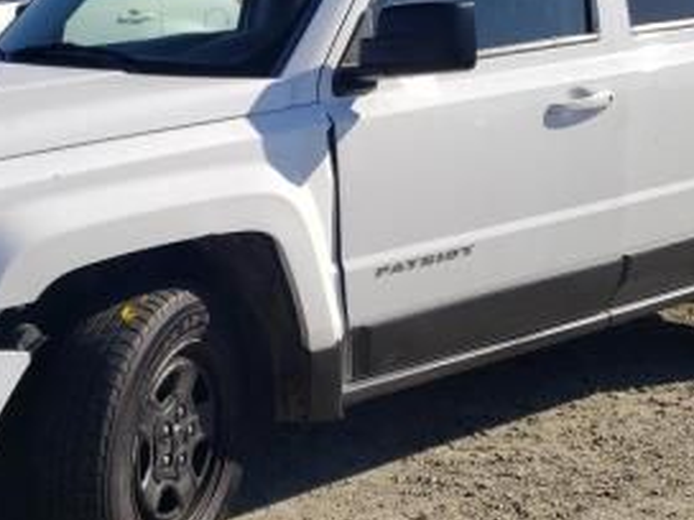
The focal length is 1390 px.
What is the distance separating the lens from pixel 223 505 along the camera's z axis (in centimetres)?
393

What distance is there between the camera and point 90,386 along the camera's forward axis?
3.40 metres

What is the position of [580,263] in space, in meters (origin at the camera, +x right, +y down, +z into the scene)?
(0.79, 0.01, 4.83)

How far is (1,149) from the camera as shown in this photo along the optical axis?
339 cm

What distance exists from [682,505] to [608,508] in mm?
237

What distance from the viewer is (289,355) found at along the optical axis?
394 cm

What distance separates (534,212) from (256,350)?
115 cm

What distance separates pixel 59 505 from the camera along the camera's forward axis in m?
3.41

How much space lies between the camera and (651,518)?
440cm

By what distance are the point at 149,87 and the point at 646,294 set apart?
222 cm

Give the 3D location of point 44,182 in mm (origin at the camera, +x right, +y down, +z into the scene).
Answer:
(-744, -192, 3368)

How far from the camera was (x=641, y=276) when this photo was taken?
512 cm

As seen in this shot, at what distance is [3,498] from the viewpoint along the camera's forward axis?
3.97 metres

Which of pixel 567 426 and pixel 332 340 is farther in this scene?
pixel 567 426

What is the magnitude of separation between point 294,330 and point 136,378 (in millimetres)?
584

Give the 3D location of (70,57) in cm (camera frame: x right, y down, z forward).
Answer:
(-90, -66, 445)

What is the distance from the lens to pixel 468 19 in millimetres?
3874

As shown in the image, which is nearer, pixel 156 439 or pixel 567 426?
pixel 156 439

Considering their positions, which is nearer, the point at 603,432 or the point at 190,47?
the point at 190,47

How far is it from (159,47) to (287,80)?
0.54m

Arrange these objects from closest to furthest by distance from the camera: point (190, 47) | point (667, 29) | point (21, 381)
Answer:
point (21, 381)
point (190, 47)
point (667, 29)

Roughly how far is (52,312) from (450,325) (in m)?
1.40

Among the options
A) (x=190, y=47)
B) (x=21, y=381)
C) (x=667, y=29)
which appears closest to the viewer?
(x=21, y=381)
